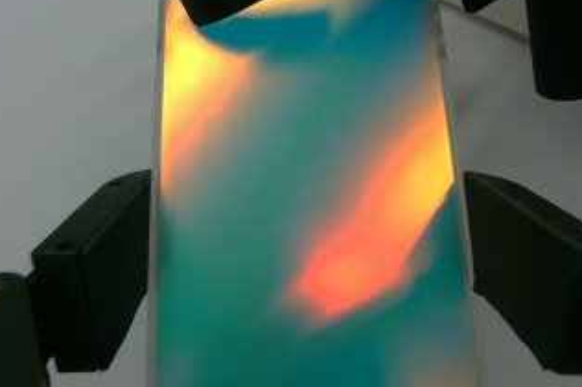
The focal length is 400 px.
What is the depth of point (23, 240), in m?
0.185
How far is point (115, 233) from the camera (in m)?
0.073
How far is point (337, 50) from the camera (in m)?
0.093
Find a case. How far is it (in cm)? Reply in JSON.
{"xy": [308, 222], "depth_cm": 8.6}
